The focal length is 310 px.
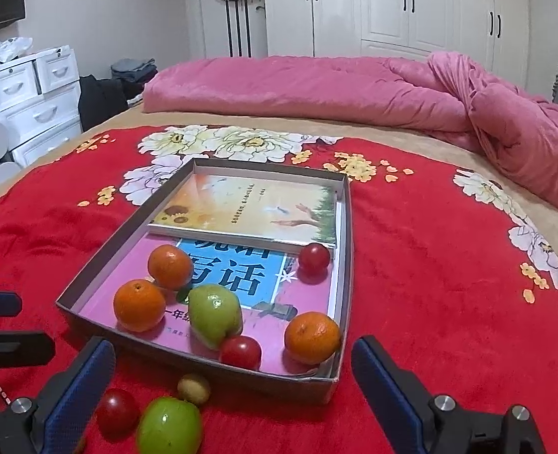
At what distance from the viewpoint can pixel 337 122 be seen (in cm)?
73.9

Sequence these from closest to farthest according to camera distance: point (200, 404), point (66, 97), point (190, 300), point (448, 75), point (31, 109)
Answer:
point (200, 404) < point (190, 300) < point (448, 75) < point (31, 109) < point (66, 97)

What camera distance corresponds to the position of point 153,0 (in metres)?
2.136

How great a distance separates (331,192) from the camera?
0.402 metres

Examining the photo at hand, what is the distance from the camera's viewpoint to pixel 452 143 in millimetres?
684

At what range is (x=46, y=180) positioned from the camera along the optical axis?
426mm

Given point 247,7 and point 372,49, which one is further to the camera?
point 247,7

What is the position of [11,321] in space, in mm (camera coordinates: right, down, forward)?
(-256, 88, 202)

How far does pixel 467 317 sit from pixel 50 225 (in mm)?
496

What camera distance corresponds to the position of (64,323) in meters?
0.214

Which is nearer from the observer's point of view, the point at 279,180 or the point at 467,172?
the point at 279,180

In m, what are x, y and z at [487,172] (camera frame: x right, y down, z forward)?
(0.456, -0.126, 0.547)

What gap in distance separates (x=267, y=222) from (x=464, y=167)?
18.63 inches

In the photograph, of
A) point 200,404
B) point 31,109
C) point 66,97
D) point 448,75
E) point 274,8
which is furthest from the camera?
point 274,8

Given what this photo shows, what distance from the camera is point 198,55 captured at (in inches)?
120.36

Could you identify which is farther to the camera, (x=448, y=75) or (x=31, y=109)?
(x=31, y=109)

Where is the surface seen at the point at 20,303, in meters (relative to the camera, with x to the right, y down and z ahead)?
(-0.180, 0.051, 0.155)

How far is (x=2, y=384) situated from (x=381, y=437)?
0.299 metres

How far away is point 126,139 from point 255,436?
0.595 m

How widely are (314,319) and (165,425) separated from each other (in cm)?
11.9

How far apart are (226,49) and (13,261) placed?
340.3cm

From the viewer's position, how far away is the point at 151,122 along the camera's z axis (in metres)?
0.735

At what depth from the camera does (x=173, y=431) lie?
140 mm
